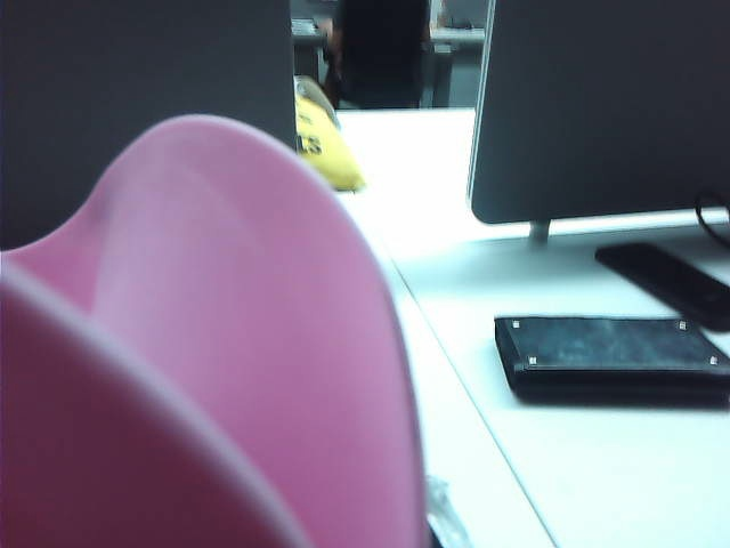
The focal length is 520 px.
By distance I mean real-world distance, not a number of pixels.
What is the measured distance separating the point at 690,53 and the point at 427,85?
11.937 feet

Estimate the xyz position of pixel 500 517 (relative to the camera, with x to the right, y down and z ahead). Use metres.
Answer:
(0.074, 0.142, 0.301)

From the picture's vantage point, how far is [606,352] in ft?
1.304

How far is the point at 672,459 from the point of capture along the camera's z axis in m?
0.343

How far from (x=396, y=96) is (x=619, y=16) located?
2.748 meters

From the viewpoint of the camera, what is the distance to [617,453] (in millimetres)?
346

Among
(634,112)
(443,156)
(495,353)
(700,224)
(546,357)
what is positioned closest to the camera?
(546,357)

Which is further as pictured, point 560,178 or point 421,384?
point 560,178

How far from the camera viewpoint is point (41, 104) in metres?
0.449

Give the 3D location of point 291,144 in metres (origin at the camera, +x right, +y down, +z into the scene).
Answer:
(-0.081, -0.129, 0.523)

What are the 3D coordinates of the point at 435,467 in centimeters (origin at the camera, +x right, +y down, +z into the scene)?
(4.0, 12.4, 33.1)

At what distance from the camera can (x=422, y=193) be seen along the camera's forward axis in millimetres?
784

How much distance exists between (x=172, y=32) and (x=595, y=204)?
50.1 cm

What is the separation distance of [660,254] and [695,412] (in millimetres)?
261

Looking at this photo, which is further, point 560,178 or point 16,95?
point 560,178

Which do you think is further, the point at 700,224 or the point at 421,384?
the point at 700,224

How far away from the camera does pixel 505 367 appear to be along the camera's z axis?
41.1cm

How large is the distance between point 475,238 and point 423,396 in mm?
307

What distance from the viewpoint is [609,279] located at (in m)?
0.562

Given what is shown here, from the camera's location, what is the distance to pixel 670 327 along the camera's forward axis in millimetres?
431

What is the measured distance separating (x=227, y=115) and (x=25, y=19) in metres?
0.172

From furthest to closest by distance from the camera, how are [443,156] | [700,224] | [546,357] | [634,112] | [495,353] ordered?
[443,156], [700,224], [634,112], [495,353], [546,357]

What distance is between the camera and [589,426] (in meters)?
0.368
